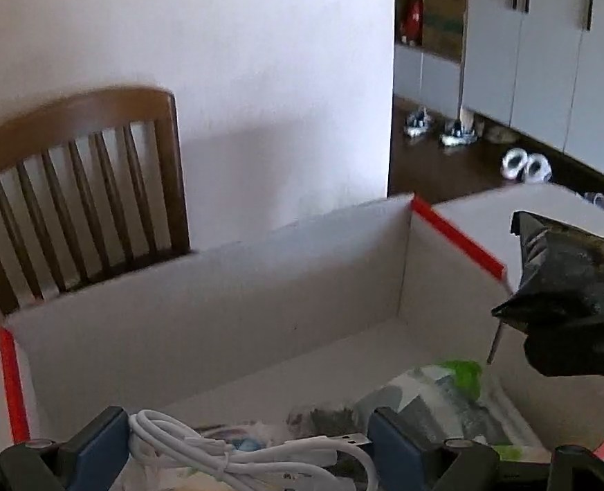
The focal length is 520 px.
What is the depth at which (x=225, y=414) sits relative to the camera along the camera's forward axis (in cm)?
32.9

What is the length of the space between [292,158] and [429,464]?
117.7cm

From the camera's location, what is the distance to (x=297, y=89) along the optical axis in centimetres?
116.3

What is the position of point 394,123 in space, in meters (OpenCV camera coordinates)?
(0.528, -0.689, 2.847)

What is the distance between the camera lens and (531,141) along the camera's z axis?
2.437 meters

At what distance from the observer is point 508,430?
28.1 centimetres

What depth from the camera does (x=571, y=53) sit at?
194.5 cm

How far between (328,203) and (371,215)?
1045mm

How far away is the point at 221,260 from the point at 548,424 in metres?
0.224

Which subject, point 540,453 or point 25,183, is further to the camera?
point 25,183

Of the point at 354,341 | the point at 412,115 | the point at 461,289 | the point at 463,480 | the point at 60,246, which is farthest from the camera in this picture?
the point at 412,115

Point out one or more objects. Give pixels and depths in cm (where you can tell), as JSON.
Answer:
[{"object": "white cardboard box", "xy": [254, 288], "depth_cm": 32.4}, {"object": "coiled white USB cable", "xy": [233, 454]}]

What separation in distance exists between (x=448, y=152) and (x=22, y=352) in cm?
259.7

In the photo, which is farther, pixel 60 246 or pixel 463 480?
pixel 60 246

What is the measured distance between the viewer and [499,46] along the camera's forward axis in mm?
2275

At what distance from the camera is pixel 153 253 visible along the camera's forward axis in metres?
1.068

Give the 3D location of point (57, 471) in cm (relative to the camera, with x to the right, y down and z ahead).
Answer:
(-5.0, 4.6, 9.1)

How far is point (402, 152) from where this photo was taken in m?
2.611
